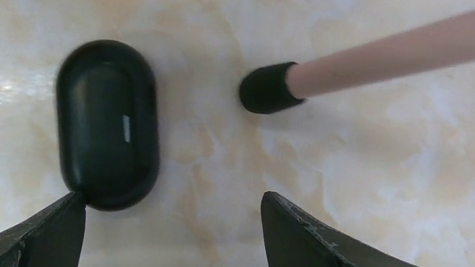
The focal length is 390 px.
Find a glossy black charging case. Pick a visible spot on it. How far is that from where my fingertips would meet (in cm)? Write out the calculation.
Where the fingertips would meet: pixel (173, 200), depth: about 14.9 cm
Glossy black charging case: pixel (105, 78), depth: about 14.2 cm
Ahead = object depth - fingertip depth = 14.2 - 14.9 = -0.7 cm
Right of the fingertips: about -2.5 cm
Down from the fingertips: about -4.6 cm
Total distance = sqrt(ahead^2 + right^2 + down^2) = sqrt((-0.7)^2 + (-2.5)^2 + (-4.6)^2) = 5.3 cm
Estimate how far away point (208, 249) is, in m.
0.179
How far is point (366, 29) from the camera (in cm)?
17.5
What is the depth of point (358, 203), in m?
0.186
